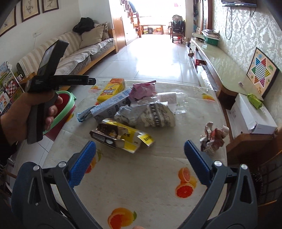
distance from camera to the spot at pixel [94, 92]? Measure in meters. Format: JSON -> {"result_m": 0.437}
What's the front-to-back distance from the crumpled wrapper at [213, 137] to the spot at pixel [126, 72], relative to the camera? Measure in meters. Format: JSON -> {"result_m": 1.231}
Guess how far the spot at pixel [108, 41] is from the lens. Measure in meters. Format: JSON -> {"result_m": 1.707}
